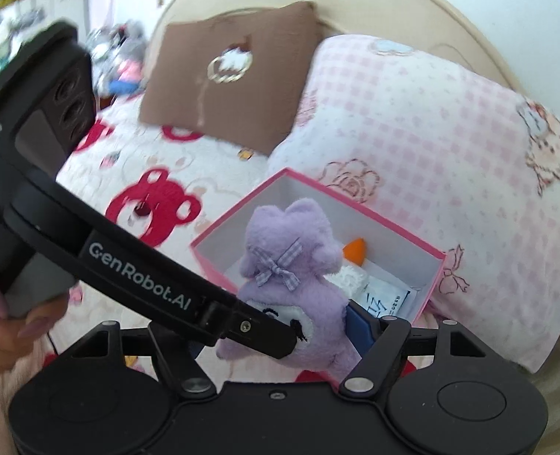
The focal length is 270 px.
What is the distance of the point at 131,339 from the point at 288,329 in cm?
6.1

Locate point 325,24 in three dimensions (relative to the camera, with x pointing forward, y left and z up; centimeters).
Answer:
(46.6, -9.9, 44.3)

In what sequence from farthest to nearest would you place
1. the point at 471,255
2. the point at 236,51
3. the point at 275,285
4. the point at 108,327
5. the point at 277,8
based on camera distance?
1. the point at 236,51
2. the point at 277,8
3. the point at 471,255
4. the point at 275,285
5. the point at 108,327

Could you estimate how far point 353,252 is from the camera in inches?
16.34

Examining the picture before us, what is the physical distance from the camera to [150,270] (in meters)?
0.07

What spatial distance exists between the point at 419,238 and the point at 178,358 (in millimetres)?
361

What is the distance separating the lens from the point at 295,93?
0.51 meters

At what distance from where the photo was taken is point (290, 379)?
1.056ft

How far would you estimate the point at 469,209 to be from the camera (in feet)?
1.11

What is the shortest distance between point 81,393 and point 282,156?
500 mm

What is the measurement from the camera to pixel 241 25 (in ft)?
1.71

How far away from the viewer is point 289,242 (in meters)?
0.13

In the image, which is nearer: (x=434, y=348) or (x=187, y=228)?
(x=434, y=348)

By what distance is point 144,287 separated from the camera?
65 millimetres

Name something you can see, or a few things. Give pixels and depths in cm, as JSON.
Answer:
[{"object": "pink box", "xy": [317, 187], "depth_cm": 42.8}, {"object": "brown pillow", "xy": [228, 69], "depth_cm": 55.4}]

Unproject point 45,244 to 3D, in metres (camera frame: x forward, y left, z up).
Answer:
(0.048, 0.057, -0.003)

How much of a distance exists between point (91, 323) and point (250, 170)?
0.46 m

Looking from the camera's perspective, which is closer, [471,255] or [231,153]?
[471,255]
